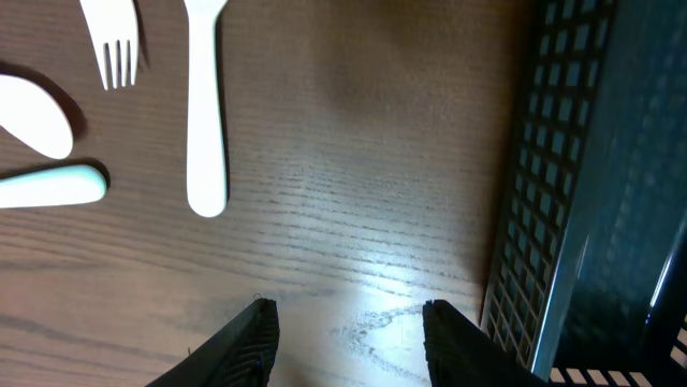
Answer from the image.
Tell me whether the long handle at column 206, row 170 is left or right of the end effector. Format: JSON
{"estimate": "left"}
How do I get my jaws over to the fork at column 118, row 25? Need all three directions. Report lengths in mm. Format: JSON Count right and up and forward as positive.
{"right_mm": -112, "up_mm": 72, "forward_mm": 120}
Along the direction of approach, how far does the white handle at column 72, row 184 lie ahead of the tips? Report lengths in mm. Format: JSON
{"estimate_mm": 107}
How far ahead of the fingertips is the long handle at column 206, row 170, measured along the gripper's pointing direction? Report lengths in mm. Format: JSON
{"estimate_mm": 107}
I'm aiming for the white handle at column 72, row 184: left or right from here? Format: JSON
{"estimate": "left"}
